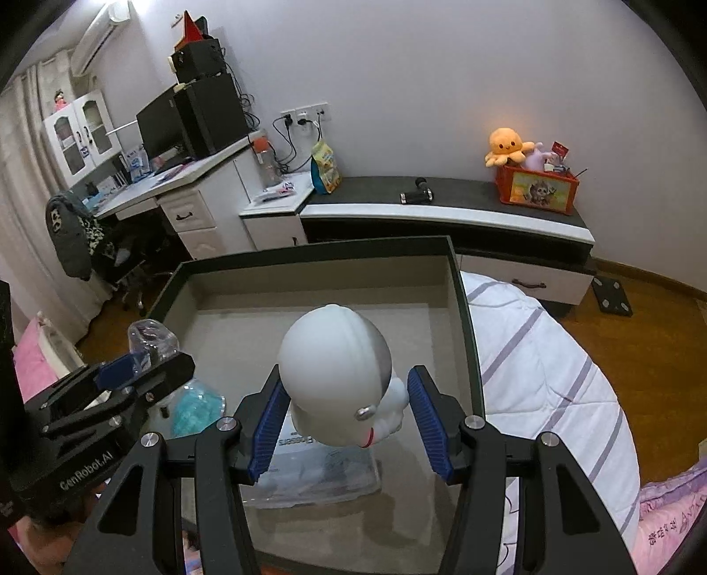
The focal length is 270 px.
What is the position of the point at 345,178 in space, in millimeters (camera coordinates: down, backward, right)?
(-604, -1225, -14)

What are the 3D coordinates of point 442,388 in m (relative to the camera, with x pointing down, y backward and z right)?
(0.061, -0.180, 0.068)

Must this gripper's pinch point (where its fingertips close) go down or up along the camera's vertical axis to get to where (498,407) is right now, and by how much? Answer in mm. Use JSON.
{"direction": "down", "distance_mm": 37}

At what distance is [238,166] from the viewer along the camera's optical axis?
1.049 m

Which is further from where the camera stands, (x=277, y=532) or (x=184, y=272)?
(x=184, y=272)

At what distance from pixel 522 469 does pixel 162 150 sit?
1862 millimetres

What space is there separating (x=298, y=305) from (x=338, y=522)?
0.636 ft

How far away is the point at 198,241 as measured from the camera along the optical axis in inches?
43.23

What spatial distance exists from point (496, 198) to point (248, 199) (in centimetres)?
108.6

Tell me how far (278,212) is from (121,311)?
1648mm

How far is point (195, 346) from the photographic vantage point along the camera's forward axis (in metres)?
0.251

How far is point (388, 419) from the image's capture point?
10.9cm

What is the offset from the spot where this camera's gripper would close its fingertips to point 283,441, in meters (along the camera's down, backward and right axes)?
(0.045, -0.014, -0.039)

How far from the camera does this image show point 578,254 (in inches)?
29.53

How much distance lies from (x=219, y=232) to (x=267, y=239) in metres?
0.232

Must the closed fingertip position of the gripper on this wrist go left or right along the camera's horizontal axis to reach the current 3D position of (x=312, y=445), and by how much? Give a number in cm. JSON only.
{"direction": "left", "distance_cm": 2.2}

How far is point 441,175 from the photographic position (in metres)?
1.088

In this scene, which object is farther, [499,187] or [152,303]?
[152,303]

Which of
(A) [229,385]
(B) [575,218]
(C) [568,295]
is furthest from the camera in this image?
(C) [568,295]

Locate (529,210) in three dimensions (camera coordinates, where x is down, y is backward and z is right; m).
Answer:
(-0.356, -0.831, 0.694)

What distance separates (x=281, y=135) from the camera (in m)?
1.137

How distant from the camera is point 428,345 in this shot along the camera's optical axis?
20.8 cm

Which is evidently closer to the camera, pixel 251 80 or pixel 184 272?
pixel 184 272

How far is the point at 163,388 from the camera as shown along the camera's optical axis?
114mm

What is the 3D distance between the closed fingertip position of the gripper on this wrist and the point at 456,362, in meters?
0.095

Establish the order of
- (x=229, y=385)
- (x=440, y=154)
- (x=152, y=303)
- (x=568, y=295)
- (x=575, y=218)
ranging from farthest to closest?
(x=152, y=303), (x=440, y=154), (x=568, y=295), (x=575, y=218), (x=229, y=385)
